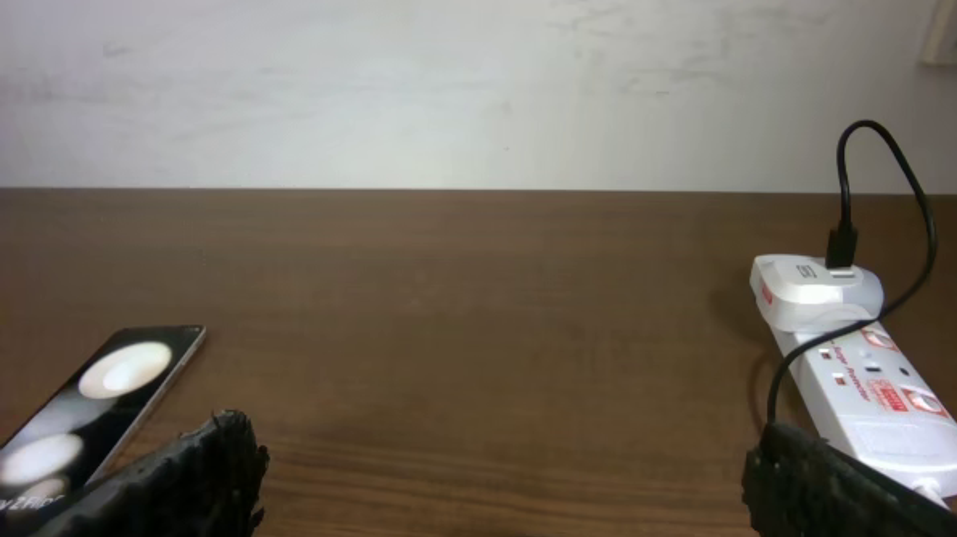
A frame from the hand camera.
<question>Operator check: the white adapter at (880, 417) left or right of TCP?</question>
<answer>Right.</answer>
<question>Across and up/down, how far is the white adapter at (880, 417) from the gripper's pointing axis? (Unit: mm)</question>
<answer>Right 196 mm and down 122 mm.</answer>
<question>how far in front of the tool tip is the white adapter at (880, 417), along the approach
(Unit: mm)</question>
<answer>Approximately 143 mm.</answer>
